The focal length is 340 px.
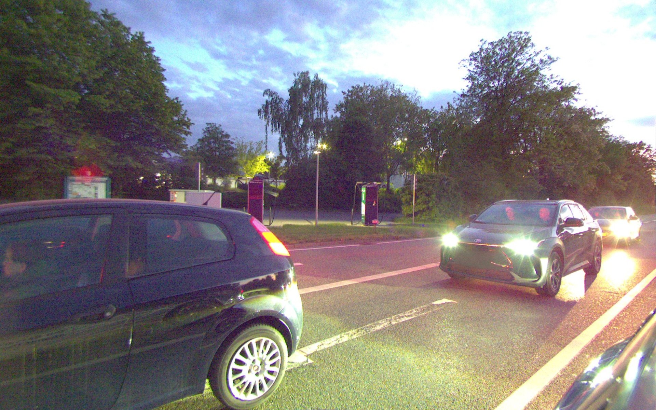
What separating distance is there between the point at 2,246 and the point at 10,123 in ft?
81.2

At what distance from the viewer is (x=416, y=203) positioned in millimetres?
23509

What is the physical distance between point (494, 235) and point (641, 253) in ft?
27.3

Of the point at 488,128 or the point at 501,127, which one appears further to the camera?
the point at 488,128

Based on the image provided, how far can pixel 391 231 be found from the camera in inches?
621

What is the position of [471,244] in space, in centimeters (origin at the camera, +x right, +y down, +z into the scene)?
(259, 73, 593)

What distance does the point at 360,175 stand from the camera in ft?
116

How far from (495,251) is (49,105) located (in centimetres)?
1976

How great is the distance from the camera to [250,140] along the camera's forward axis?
72709 millimetres

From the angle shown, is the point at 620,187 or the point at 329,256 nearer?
the point at 329,256

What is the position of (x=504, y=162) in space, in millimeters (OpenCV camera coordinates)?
(17371, -3599, 32655)

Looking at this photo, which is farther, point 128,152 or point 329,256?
point 128,152

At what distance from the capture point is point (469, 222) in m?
6.77

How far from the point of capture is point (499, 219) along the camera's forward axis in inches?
310

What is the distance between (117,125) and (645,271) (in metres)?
25.9

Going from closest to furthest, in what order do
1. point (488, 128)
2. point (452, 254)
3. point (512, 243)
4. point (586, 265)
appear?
point (512, 243), point (452, 254), point (586, 265), point (488, 128)

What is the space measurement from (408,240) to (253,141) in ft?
203

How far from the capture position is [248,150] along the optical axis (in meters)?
72.1

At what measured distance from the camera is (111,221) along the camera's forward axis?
2.07 metres

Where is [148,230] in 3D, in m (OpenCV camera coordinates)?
(-1.11, 0.18, 2.14)

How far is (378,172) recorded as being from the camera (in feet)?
132

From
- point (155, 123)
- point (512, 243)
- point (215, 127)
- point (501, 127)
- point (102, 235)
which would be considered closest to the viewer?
point (102, 235)

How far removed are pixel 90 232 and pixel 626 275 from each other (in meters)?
9.25
